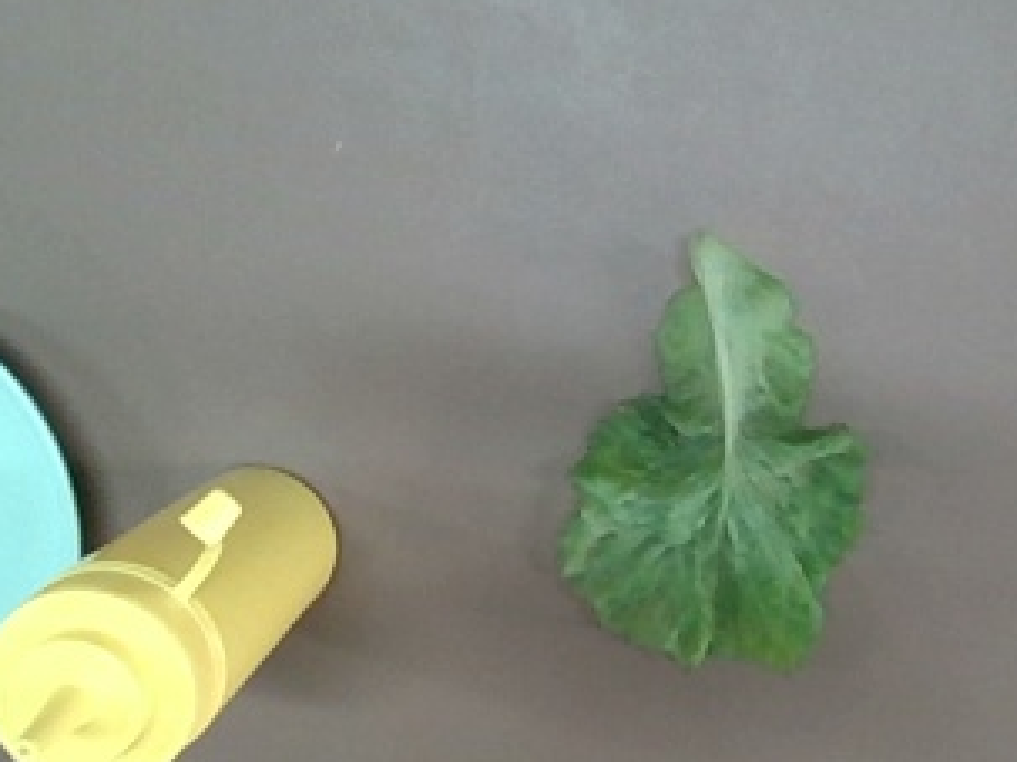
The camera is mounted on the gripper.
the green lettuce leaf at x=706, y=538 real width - 10.8 cm
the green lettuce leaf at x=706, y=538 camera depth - 51.3 cm
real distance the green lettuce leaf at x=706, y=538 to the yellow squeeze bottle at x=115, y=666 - 23.0 cm
